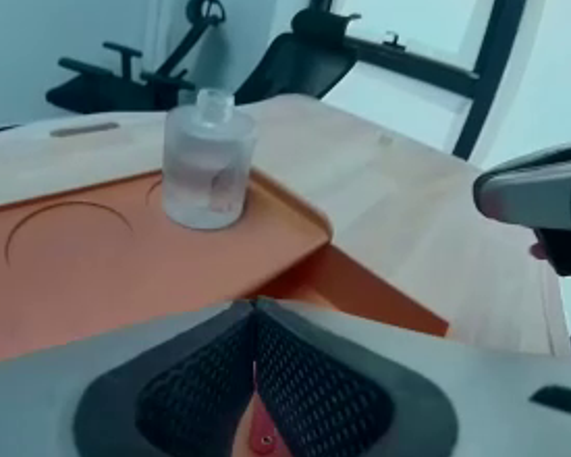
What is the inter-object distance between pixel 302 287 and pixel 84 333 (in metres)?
0.19

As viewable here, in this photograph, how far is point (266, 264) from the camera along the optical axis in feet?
0.70

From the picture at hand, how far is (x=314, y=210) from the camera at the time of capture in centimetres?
25.7

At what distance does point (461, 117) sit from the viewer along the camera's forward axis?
46.82 inches

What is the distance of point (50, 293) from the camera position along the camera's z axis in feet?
0.47

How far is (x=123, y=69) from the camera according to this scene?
1.45m

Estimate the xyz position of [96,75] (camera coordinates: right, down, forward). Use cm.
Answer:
(-77.1, -59.7, 102.8)

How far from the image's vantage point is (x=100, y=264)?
170 millimetres

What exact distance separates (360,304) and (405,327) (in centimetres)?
4.0

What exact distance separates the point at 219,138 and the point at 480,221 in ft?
1.60

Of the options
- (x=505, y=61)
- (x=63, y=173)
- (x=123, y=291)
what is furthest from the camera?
(x=505, y=61)

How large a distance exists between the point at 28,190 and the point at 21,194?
0.01m

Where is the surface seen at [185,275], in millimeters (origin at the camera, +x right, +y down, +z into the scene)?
(-59, 30, 186)

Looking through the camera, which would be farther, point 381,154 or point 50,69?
point 50,69

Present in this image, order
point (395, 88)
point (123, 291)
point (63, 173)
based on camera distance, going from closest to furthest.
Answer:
point (123, 291), point (63, 173), point (395, 88)

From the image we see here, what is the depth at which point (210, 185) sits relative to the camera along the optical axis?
0.20 metres

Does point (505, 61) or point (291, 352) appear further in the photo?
point (505, 61)

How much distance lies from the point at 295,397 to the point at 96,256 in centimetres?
14.4

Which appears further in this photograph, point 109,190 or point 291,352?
point 109,190

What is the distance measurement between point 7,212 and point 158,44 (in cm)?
168.5

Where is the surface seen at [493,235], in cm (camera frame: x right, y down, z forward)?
(32.4, 2.4, 46.8)

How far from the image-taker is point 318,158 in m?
0.55

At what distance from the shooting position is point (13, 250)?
152mm
